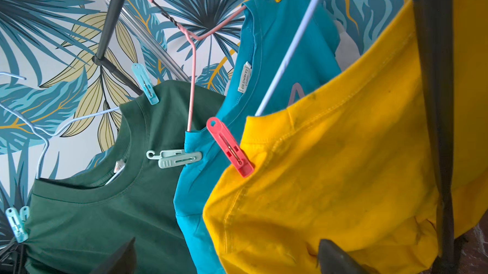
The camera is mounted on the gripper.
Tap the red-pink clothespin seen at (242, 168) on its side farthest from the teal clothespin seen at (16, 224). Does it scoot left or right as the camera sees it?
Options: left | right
left
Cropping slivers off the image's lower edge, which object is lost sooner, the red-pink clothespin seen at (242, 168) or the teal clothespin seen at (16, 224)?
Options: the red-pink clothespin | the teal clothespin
the teal clothespin
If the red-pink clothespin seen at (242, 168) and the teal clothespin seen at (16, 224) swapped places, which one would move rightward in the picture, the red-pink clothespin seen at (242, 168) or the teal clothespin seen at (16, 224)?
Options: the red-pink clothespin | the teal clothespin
the teal clothespin
